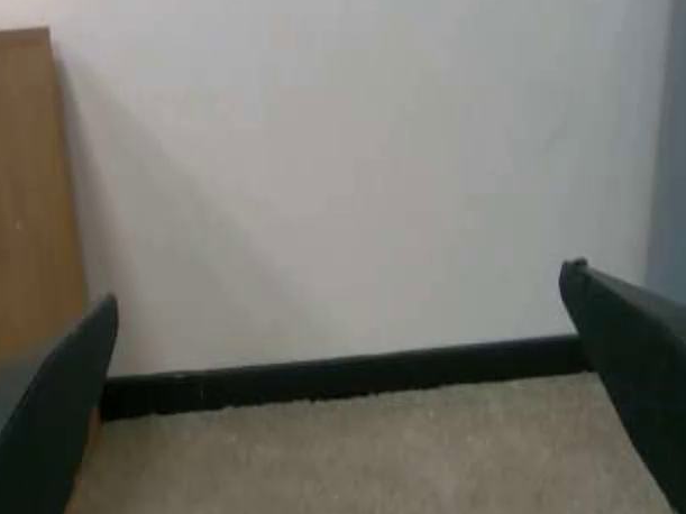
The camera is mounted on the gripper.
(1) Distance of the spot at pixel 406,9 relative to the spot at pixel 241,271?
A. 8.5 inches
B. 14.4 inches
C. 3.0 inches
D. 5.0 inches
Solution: B. 14.4 inches
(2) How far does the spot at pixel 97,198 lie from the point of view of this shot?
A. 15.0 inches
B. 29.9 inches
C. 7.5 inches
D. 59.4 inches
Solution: B. 29.9 inches
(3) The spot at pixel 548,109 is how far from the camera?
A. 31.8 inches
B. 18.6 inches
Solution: A. 31.8 inches
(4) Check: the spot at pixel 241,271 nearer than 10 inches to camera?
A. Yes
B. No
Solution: B. No
